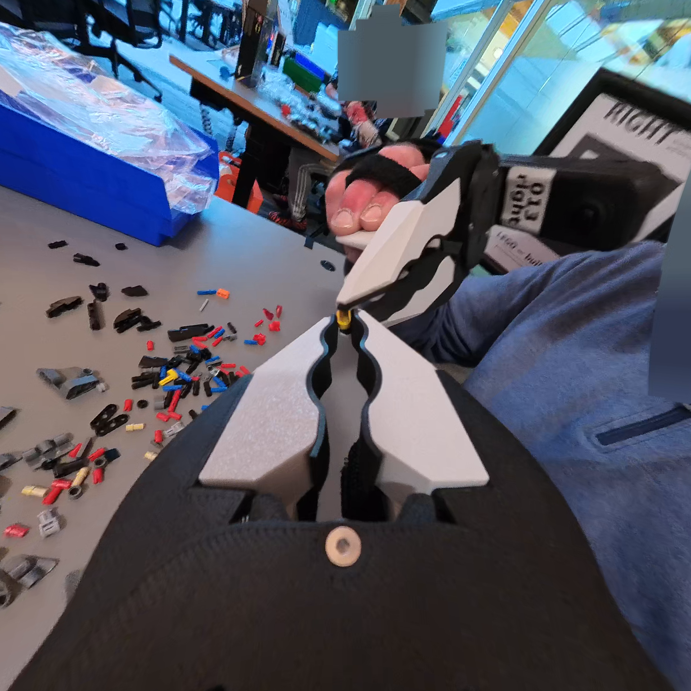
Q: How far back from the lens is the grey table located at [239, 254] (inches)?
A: 18.9
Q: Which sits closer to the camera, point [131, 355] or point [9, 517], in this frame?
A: point [9, 517]
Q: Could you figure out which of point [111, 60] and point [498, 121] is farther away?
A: point [498, 121]
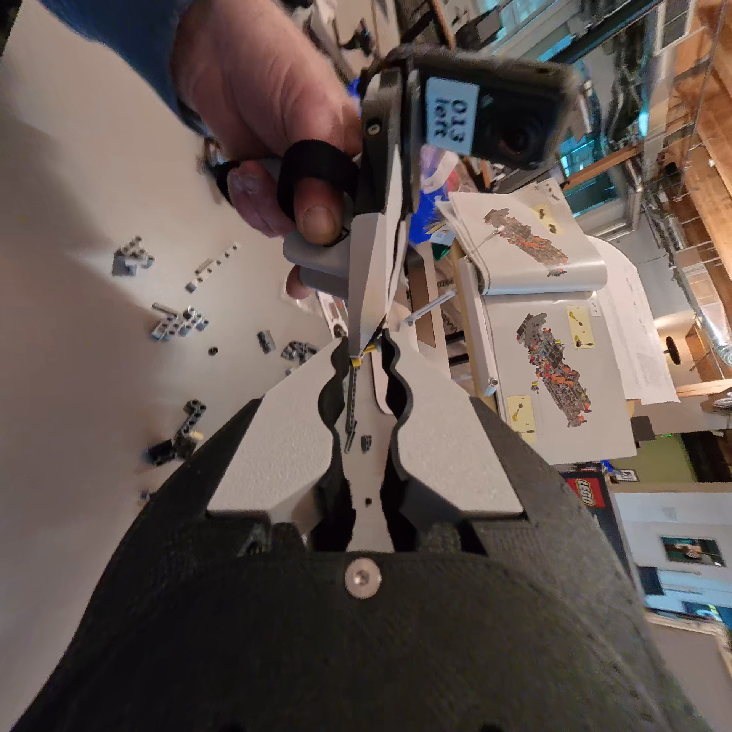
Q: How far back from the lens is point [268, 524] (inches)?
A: 2.4
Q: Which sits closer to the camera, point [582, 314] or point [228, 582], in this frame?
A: point [228, 582]
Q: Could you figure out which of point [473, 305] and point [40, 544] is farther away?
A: point [473, 305]
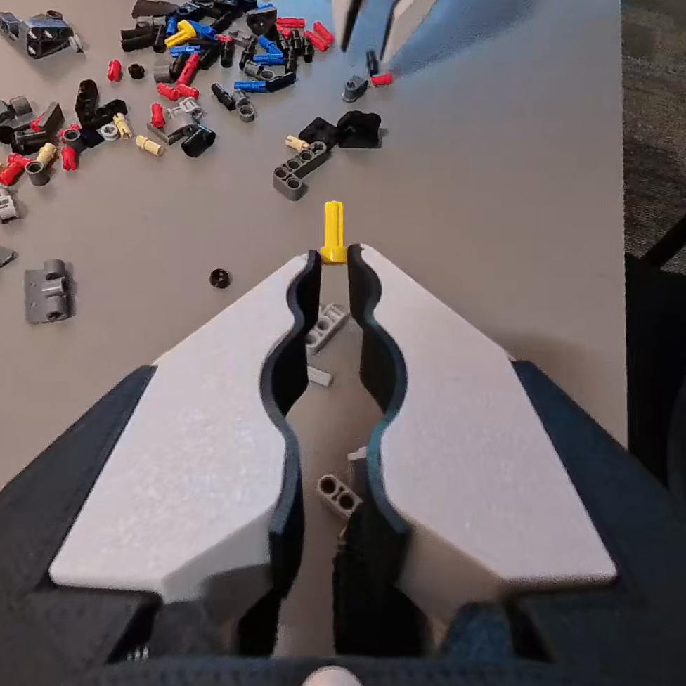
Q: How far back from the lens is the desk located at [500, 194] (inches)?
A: 10.6
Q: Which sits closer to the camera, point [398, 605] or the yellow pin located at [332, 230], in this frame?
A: yellow pin located at [332, 230]
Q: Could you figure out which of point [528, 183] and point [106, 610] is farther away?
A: point [528, 183]
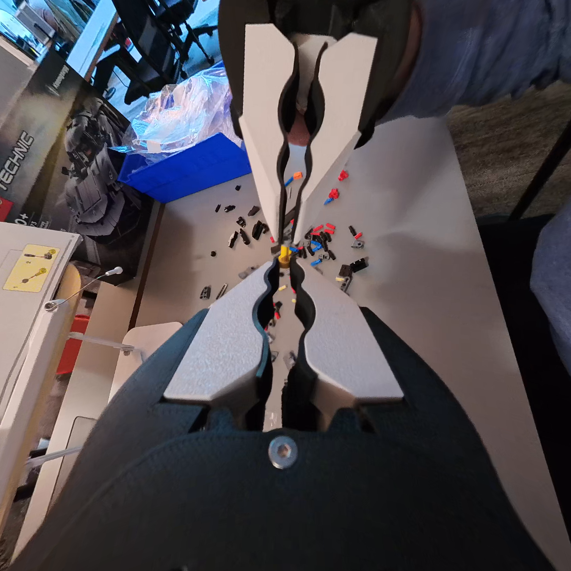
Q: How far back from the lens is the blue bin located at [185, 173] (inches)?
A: 19.0
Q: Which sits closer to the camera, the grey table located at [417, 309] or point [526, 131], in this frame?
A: grey table located at [417, 309]
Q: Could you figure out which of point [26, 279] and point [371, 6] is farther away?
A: point [26, 279]
